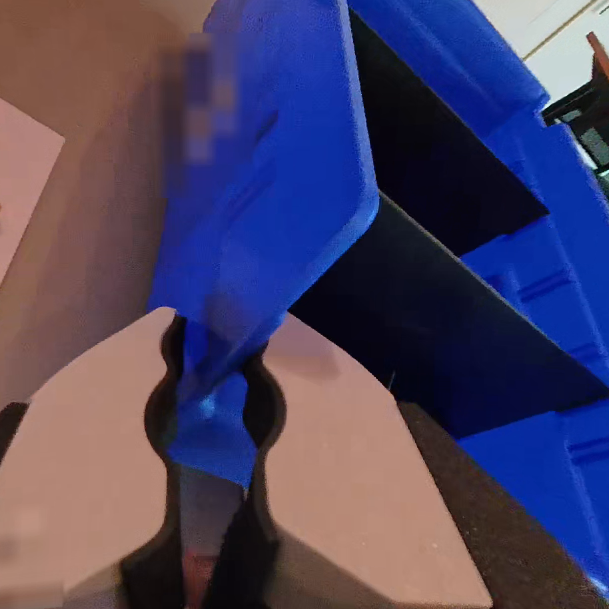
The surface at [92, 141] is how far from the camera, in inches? 9
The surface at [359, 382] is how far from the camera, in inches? 4
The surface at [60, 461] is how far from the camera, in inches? 3
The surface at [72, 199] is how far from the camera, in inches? 8
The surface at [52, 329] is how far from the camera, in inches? 6
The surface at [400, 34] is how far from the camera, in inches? 13
